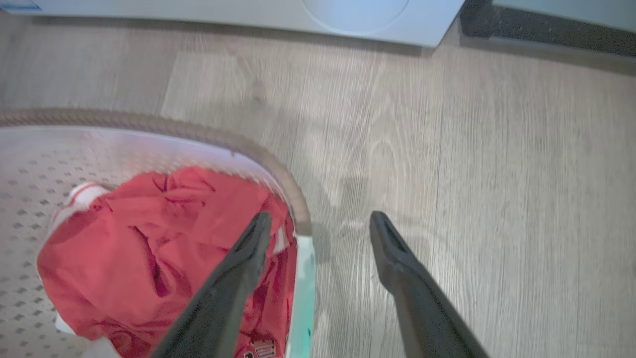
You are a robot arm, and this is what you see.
I'd like the distance from the camera to the pale handle at (303, 288). Answer in centimeters.
Answer: It's about 12.7 cm away.
Is the spot at (513, 141) further back in the scene than the spot at (110, 196)?
Answer: Yes
Find the distance between the spot at (137, 39) and the pale handle at (303, 288). Answer in centimeters.
Answer: approx 40.9 cm
In this picture, how far from the camera is the spot at (134, 181) in centimeters?
Answer: The camera is 22.9 cm from the spot at (134, 181).
Which one is closer to the lens, the spot at (538, 24) or the spot at (217, 257), in this image?
Answer: Going with the spot at (217, 257).
